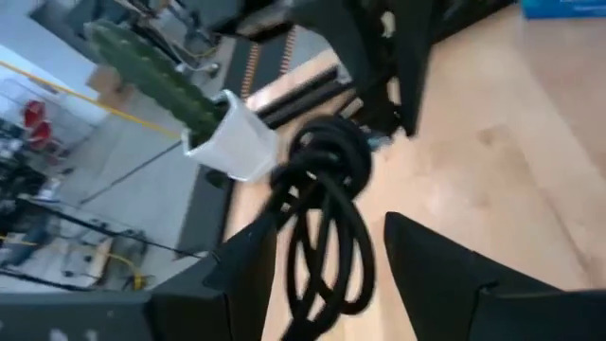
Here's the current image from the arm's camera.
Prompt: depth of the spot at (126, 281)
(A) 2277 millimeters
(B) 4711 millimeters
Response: A

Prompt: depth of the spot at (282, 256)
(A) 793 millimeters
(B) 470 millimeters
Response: B

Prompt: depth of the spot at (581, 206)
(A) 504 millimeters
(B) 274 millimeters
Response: B

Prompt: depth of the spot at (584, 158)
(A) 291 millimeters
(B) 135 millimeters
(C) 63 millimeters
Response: A

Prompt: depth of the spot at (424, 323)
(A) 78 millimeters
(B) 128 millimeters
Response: A

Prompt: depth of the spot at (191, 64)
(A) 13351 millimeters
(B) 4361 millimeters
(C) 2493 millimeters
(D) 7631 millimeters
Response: B

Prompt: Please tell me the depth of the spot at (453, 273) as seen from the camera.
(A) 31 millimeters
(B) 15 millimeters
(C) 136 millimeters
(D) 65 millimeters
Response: D

